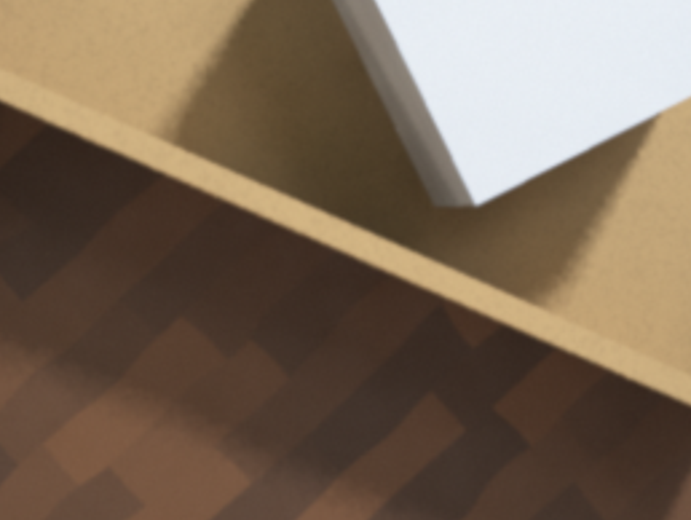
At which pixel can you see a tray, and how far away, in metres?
(245, 57), 0.261 metres

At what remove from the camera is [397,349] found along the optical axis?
0.270m

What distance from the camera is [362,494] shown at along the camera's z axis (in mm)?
271

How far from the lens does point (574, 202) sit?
0.886 feet

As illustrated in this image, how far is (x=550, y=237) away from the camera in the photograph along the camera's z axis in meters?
0.270

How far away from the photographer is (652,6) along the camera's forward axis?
227 mm

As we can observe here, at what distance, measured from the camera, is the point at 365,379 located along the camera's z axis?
0.885 ft

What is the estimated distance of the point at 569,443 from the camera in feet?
0.904

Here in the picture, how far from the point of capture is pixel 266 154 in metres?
0.262

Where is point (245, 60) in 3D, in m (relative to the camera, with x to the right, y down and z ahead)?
(-0.022, -0.043, 0.261)
